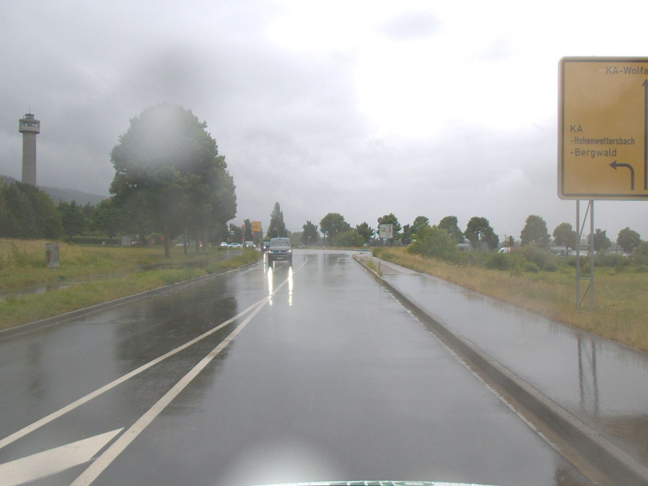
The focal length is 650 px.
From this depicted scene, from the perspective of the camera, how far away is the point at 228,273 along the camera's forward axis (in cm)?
4192

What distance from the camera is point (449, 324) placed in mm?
10955

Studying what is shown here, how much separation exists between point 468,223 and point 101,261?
23.9m

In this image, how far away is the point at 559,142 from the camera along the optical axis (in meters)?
12.9

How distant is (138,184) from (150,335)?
39686 millimetres

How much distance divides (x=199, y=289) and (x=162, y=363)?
20.0 metres

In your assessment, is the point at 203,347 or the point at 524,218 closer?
the point at 203,347

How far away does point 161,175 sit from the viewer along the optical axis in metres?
48.2

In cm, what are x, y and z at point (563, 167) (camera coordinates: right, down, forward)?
(477, -144, 1284)

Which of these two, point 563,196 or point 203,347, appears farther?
point 563,196

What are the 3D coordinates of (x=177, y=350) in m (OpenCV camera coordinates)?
(-2.10, 1.48, 9.48)

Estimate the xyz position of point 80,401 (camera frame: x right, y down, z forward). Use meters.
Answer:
(-2.37, 1.46, 6.45)

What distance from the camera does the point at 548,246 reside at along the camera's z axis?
1313 cm

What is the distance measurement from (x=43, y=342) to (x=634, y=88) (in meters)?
12.9

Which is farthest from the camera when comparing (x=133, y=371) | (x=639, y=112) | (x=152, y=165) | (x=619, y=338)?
(x=152, y=165)

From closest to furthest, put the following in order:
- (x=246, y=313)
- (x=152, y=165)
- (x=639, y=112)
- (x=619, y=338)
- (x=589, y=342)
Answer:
(x=619, y=338) < (x=589, y=342) < (x=639, y=112) < (x=246, y=313) < (x=152, y=165)

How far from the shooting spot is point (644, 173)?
12.7 meters

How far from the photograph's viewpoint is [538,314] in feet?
42.8

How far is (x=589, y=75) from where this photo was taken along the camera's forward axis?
41.9 ft

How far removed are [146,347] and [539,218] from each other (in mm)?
8019

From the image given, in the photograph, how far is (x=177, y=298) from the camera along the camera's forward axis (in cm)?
2390

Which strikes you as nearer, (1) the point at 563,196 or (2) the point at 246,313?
(1) the point at 563,196

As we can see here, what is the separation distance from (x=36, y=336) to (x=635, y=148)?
39.9 ft
